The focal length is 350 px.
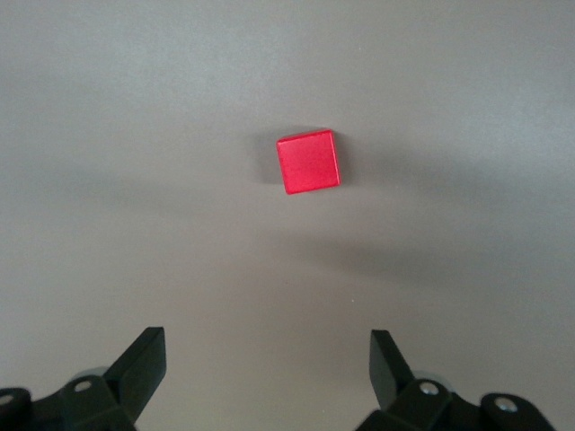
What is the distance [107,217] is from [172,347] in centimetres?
17.4

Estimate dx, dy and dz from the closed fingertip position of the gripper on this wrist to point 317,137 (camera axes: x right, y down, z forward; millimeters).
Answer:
(33, -131, 128)

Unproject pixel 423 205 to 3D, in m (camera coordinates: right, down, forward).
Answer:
(0.137, -0.015, 0.356)

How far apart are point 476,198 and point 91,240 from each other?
0.417 meters

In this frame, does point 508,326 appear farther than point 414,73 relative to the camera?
Yes

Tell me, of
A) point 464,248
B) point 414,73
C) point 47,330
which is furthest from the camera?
point 47,330

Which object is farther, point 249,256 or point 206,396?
point 206,396

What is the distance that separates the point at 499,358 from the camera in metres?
0.404

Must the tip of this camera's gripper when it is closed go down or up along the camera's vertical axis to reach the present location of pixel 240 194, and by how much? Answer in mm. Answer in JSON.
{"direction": "up", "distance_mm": 88}

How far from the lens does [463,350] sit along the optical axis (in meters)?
0.403

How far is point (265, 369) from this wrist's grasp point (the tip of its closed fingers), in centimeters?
28.9

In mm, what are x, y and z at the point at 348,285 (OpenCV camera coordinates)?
(64, 74, 387)

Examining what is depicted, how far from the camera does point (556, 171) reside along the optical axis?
13.37 inches

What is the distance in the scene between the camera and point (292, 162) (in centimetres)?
30.2

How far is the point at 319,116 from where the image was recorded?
0.337m

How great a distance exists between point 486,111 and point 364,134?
11.6cm

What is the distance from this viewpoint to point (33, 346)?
436 mm

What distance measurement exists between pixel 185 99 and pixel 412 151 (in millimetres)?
228

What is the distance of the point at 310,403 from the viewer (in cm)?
43.7

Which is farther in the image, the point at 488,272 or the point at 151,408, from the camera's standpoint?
the point at 151,408

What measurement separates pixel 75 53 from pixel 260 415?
0.461 metres

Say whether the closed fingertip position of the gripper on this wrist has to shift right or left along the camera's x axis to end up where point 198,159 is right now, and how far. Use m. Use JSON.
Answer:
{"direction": "left", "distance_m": 0.084}

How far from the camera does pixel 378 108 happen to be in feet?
1.087

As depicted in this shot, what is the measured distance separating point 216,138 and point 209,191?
0.181 ft

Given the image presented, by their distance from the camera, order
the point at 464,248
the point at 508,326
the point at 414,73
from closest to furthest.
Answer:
the point at 414,73
the point at 464,248
the point at 508,326

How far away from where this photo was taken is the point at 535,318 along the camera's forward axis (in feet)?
1.269

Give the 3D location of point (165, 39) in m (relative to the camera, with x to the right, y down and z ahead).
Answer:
(-0.116, -0.168, 0.324)
